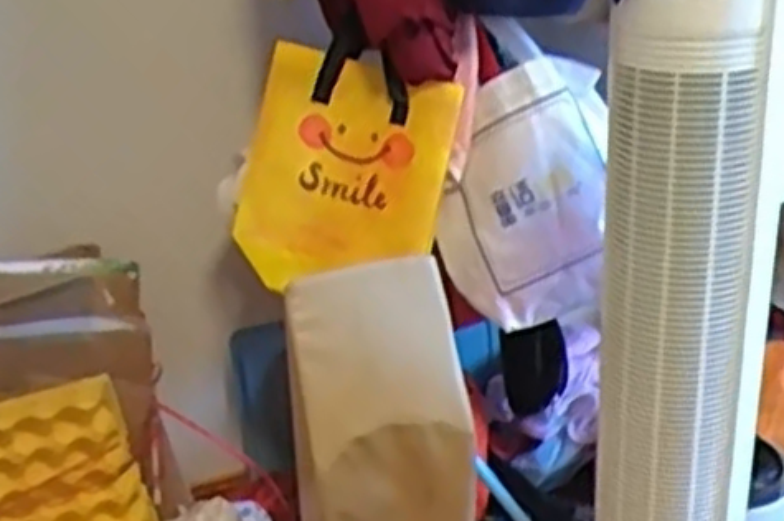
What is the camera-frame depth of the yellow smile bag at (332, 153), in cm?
130.1
